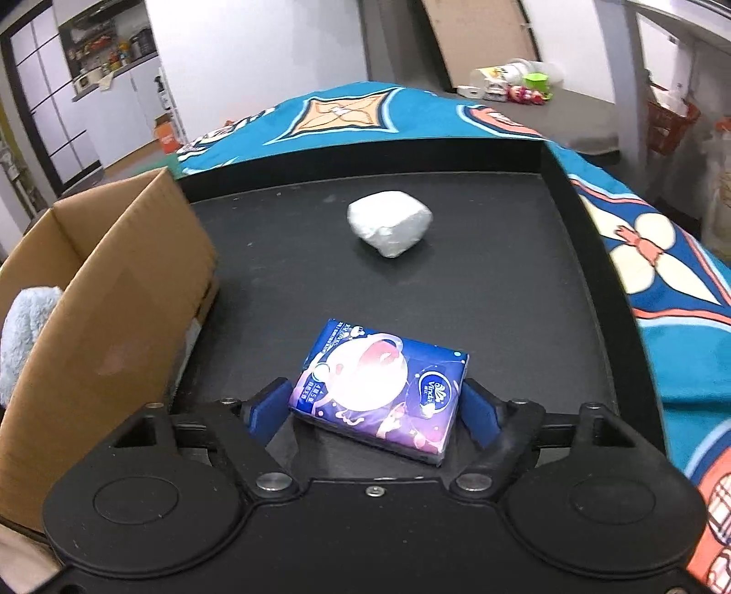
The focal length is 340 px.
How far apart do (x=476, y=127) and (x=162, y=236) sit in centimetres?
33.6

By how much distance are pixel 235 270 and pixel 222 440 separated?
0.593ft

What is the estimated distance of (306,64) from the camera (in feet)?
3.919

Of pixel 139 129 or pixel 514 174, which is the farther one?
pixel 139 129

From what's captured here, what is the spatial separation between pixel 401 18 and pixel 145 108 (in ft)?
7.164

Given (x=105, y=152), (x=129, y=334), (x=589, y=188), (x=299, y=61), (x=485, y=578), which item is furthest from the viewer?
(x=105, y=152)

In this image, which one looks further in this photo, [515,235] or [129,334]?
[515,235]

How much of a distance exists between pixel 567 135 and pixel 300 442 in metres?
0.490

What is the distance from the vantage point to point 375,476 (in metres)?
0.130

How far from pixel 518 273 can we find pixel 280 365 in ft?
0.482

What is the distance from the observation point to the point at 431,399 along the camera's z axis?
0.116 metres

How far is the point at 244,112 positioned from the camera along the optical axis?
120.2 cm

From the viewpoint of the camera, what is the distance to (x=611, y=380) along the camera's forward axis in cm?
14.1

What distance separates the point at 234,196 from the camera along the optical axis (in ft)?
0.986

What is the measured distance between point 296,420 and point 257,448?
0.290 feet

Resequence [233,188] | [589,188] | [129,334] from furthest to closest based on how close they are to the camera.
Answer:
1. [233,188]
2. [589,188]
3. [129,334]

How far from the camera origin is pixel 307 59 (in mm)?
1178

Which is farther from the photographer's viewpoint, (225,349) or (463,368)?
(225,349)

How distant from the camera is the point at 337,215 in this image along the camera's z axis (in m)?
0.251

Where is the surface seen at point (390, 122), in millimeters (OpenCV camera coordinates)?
(19, -225, 386)

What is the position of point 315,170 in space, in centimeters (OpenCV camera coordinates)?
(-5.2, -11.5, 28.1)

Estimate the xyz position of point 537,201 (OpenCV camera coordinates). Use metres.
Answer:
(0.125, -0.077, 0.233)

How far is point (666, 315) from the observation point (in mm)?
158
